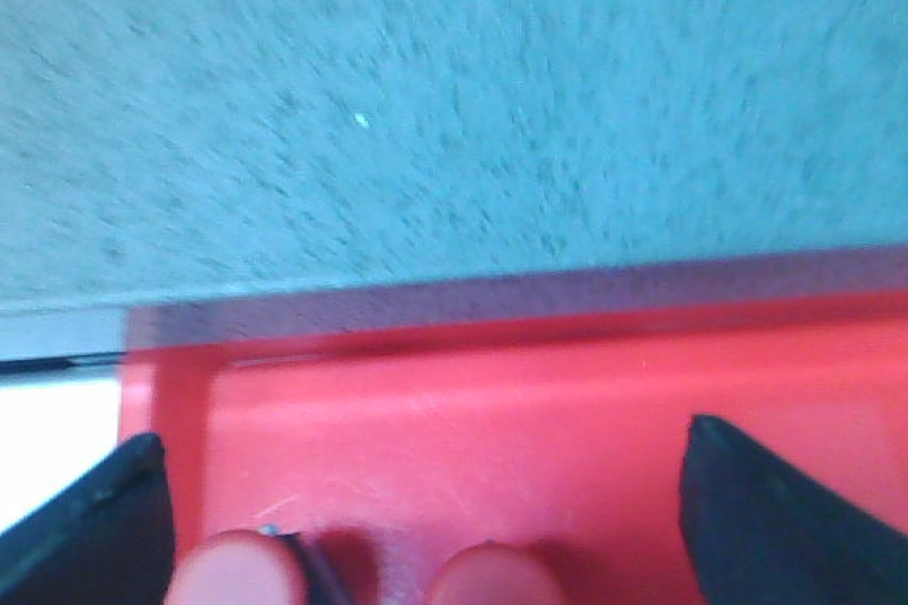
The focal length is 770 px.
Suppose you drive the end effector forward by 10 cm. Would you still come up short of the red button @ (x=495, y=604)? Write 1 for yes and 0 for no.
0
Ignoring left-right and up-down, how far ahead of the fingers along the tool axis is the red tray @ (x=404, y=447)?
About 14.5 cm.
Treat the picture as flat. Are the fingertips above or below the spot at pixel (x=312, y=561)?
Above.
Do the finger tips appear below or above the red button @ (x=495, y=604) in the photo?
Above.
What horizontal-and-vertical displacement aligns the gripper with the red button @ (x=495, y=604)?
1.5 cm right, 7.3 cm down.
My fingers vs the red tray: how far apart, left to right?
1.0 cm left.
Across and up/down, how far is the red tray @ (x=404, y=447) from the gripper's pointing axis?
1.0 cm left, 8.8 cm down.
